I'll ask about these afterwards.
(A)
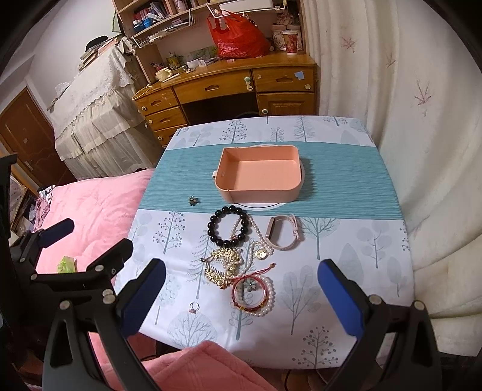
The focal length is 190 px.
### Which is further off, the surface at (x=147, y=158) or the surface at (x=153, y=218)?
surface at (x=147, y=158)

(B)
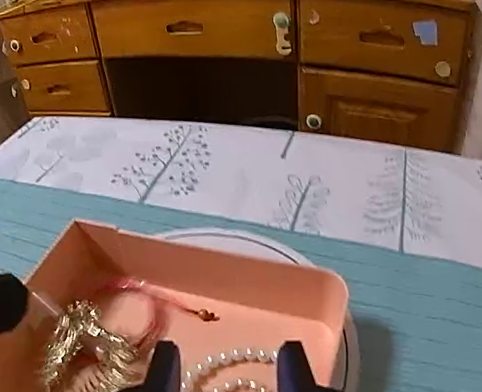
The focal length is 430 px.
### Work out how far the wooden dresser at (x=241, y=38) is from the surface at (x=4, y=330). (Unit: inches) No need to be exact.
33

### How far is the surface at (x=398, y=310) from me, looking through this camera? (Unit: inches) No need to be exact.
10

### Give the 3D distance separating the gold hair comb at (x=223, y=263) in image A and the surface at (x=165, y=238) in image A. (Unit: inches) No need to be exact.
6

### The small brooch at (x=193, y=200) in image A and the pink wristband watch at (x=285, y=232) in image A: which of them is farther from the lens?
small brooch

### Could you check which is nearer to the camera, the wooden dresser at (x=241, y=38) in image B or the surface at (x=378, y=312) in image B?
surface at (x=378, y=312) in image B

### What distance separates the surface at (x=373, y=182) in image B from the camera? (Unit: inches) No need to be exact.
14

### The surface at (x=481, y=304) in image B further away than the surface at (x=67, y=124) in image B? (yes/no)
No.

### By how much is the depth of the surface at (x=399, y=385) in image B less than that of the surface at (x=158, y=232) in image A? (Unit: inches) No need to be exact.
8

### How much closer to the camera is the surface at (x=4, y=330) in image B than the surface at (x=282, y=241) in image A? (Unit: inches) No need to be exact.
9

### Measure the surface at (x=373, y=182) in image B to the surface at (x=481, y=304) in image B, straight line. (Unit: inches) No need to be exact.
6

